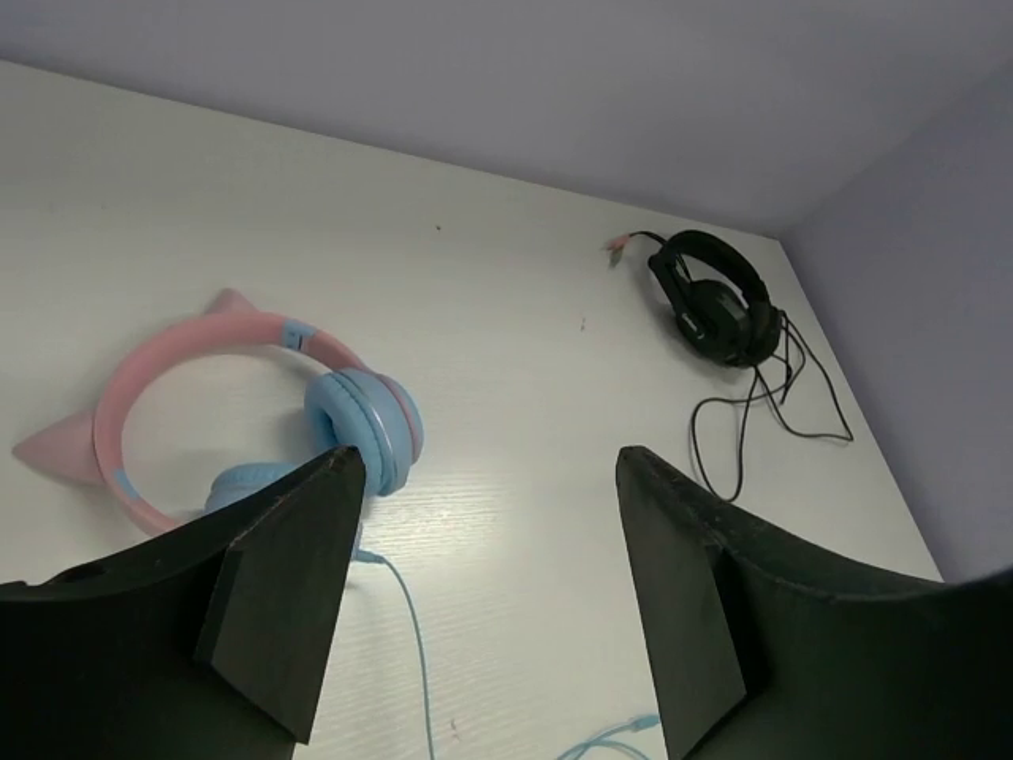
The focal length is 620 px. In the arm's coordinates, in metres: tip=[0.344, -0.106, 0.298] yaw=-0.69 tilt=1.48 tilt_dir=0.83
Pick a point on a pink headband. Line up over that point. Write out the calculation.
Pink headband: pixel (79, 447)
Going straight down, the gripper lands at: (267, 653)
Error right in the image ≈ -0.129 m
Error up in the image ≈ 0.101 m
Image right, in the arm's axes = (cos(yaw), sin(yaw)) = (cos(-0.69), sin(-0.69)) = (0.771, -0.637)
Image up, in the arm's axes = (-sin(yaw), cos(yaw)) = (0.637, 0.771)
Move = error right × image right + error up × image up = -0.129 × (0.771, -0.637) + 0.101 × (0.637, 0.771) = (-0.035, 0.160) m
New position = tip + move = (0.344, -0.106) + (-0.035, 0.160) = (0.309, 0.054) m
Length of the move = √((-0.035)² + 0.160²) = 0.164 m
Lined up before the move (within 0.02 m)? 0.164 ≥ 0.02, so no
